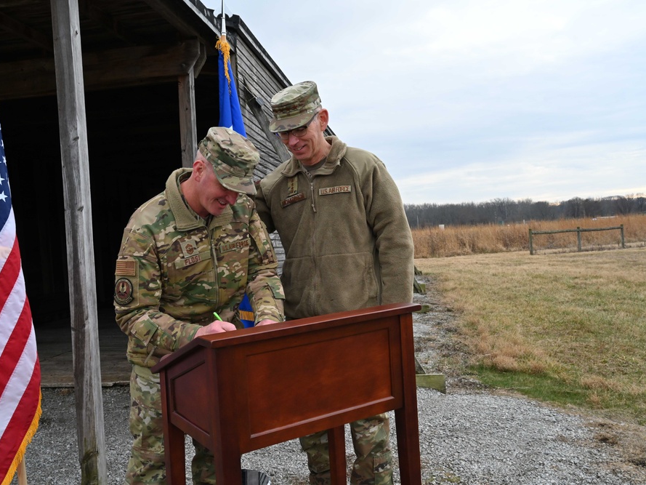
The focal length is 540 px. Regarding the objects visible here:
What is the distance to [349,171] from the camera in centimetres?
266

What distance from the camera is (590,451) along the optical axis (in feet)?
13.1

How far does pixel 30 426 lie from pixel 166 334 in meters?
1.50

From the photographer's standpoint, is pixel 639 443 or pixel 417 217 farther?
pixel 417 217

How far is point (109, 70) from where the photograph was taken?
17.6ft

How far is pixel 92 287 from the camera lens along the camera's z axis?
3.38 m

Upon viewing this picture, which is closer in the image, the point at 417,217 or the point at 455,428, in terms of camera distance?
the point at 455,428

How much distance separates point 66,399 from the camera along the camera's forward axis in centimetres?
523

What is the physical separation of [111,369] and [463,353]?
4516 millimetres

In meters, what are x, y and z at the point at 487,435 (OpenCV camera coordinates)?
(1.33, 1.56, 4.41)

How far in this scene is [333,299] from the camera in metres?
2.63

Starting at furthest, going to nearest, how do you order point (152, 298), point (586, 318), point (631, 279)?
point (631, 279)
point (586, 318)
point (152, 298)

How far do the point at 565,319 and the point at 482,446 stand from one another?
591 centimetres

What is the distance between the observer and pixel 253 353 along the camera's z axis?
157 centimetres

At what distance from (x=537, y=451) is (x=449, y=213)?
69.0m

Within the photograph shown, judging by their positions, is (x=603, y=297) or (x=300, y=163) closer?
(x=300, y=163)

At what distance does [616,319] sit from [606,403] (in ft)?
14.6

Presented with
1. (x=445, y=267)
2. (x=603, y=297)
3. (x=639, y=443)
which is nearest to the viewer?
(x=639, y=443)

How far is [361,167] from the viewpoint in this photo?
2.65m

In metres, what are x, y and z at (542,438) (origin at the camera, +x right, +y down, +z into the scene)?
(1.73, 1.55, 4.31)

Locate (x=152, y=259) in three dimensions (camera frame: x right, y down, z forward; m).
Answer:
(-0.70, 0.07, 2.20)

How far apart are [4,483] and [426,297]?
1162 centimetres

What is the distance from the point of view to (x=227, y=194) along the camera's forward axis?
219 centimetres
